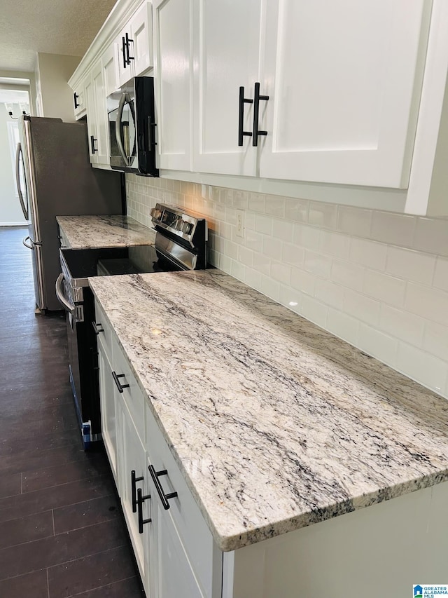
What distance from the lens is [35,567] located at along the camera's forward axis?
1.62 meters

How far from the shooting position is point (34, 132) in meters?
3.90

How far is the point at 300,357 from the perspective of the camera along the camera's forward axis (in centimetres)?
124

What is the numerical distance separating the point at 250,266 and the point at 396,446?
117 cm

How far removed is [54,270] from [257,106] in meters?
3.56

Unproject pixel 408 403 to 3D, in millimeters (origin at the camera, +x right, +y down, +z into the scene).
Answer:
(422, 239, 1007)

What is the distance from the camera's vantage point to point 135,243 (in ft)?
9.50

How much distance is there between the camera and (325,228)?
1402mm

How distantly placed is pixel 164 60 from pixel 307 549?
1.80 meters

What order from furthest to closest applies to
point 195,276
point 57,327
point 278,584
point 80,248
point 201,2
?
point 57,327 → point 80,248 → point 195,276 → point 201,2 → point 278,584

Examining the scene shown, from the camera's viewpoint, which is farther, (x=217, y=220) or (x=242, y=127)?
(x=217, y=220)

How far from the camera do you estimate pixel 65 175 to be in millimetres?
4090

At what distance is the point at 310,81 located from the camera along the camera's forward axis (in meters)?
0.92

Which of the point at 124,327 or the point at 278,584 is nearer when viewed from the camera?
the point at 278,584

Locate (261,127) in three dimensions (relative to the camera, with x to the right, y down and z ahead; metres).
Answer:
(0.09, -0.43, 1.10)

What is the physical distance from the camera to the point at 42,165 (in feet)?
13.2

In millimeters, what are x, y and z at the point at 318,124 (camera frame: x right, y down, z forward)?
(194, -356, 899)

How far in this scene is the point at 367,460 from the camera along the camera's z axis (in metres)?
0.81

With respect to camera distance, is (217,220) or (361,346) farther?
(217,220)

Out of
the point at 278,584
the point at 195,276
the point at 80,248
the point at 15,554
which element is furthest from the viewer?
the point at 80,248

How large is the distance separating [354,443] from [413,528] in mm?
200

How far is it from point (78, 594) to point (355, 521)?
4.01 ft

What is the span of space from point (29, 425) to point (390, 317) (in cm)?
212
